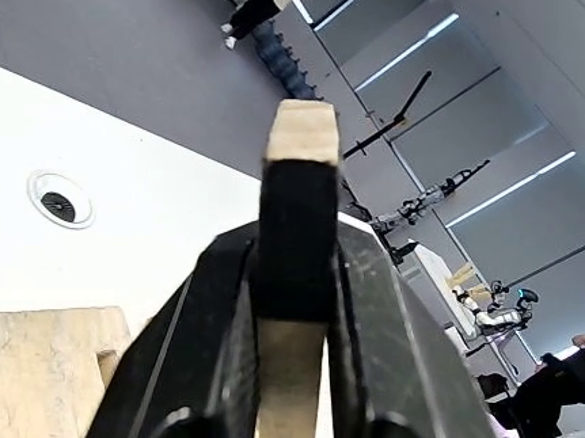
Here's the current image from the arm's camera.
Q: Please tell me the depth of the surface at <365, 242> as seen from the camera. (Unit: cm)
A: approximately 8.2 cm
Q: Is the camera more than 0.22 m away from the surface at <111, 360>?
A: yes
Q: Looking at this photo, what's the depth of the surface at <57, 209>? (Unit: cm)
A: approximately 34.0 cm
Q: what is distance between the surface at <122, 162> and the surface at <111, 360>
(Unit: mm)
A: approximately 243 mm
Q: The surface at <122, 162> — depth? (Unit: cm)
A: approximately 45.3 cm
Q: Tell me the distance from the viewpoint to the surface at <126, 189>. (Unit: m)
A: approximately 0.431 m
